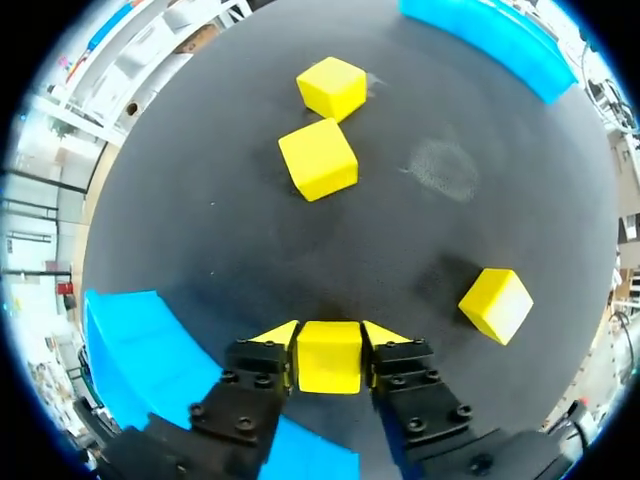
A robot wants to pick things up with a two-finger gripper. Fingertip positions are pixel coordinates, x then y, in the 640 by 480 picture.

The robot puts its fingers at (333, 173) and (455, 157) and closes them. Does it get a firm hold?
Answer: No

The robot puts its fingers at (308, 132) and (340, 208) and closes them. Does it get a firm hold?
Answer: Yes

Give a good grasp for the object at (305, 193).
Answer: [[279, 186], [364, 150]]

